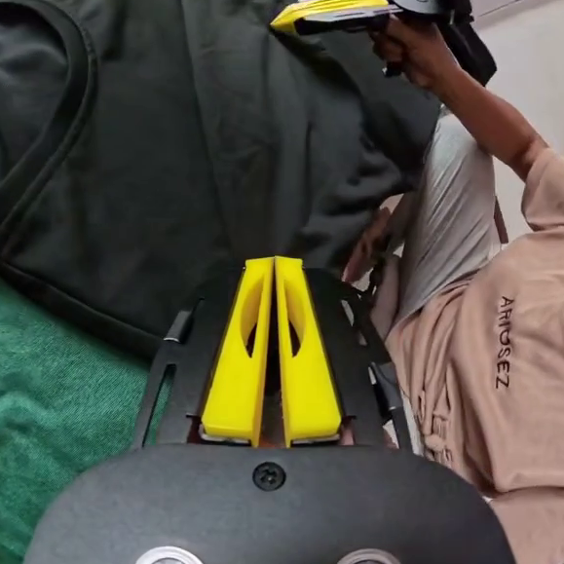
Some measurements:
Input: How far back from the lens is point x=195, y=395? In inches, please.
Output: 2.7 inches.
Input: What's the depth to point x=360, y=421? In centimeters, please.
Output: 6.5 centimeters.
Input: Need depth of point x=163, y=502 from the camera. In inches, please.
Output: 1.6 inches.
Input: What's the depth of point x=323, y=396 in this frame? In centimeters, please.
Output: 7.1 centimeters.
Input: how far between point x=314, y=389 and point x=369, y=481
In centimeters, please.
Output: 3.0 centimeters.
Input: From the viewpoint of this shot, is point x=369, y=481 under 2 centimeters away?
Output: No.
